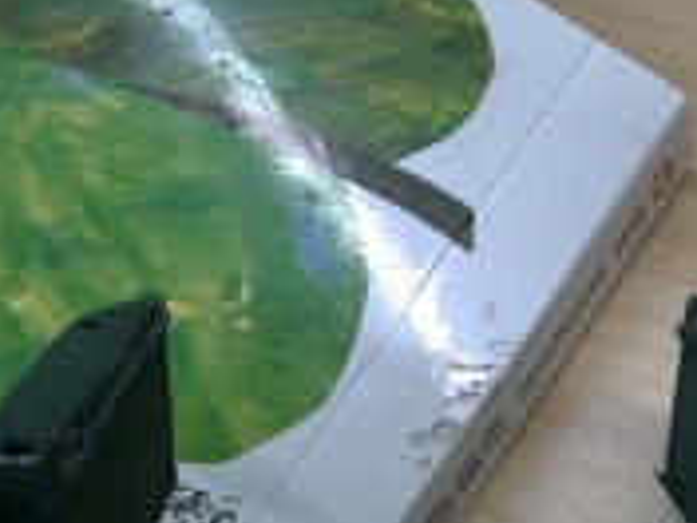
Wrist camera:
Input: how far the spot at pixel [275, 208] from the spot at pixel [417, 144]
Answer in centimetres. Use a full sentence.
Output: A straight line from the spot at pixel [275, 208] to the spot at pixel [417, 144] would be 1.9 cm long.
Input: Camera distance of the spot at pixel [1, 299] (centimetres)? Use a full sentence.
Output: The range from the camera to the spot at pixel [1, 299] is 10.5 cm.
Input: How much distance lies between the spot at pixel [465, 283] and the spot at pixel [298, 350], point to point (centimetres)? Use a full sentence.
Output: The segment joining the spot at pixel [465, 283] and the spot at pixel [298, 350] has a length of 2.5 cm.
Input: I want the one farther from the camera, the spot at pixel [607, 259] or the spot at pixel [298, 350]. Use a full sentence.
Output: From the camera's viewpoint, the farther of the spot at pixel [607, 259] and the spot at pixel [298, 350] is the spot at pixel [607, 259].
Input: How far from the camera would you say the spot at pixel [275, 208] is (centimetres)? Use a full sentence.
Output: From where the picture was taken, the spot at pixel [275, 208] is about 10.5 cm away.
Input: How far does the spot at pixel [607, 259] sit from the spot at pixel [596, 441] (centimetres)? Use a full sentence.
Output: distance from the spot at pixel [596, 441] to the spot at pixel [607, 259] is roughly 2.6 cm
